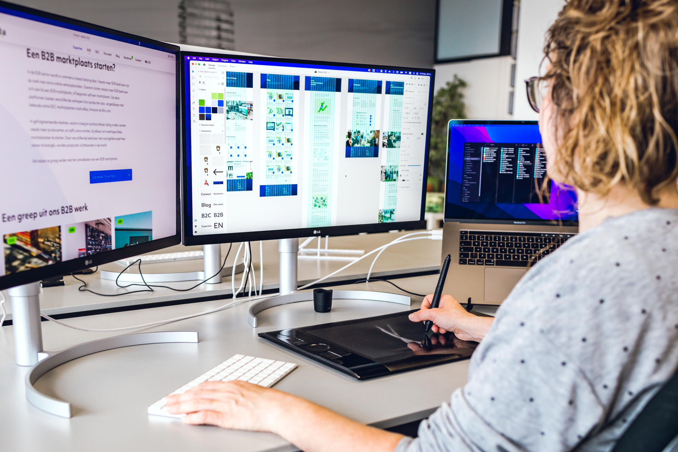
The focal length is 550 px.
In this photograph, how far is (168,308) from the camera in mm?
1229

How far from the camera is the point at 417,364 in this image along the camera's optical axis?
0.91 meters

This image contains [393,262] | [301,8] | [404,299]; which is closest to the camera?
[404,299]

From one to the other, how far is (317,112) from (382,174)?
23 cm

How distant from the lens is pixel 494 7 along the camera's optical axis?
500 cm

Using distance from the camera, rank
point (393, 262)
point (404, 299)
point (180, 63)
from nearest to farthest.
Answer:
point (180, 63) < point (404, 299) < point (393, 262)

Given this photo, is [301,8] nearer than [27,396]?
No

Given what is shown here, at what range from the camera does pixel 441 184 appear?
17.5 ft

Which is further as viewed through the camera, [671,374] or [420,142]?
[420,142]

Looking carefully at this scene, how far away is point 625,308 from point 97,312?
105 centimetres

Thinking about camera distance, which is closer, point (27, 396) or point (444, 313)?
point (27, 396)

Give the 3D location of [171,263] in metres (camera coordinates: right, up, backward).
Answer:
(-0.50, -0.11, -1.61)

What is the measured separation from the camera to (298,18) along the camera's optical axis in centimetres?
465

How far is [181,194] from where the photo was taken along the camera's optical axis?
1.08 metres

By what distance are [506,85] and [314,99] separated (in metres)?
4.17

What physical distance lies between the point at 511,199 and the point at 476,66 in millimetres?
4112

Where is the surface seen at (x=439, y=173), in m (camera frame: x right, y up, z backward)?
(0.97, 0.50, -5.28)

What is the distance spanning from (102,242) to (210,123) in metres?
0.33

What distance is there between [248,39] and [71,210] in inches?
152

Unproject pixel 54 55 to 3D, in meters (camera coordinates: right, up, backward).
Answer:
(-0.41, 0.25, -0.79)

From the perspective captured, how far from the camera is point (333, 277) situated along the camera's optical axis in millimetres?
1502

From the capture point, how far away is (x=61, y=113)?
2.61 feet

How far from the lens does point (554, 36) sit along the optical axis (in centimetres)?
62
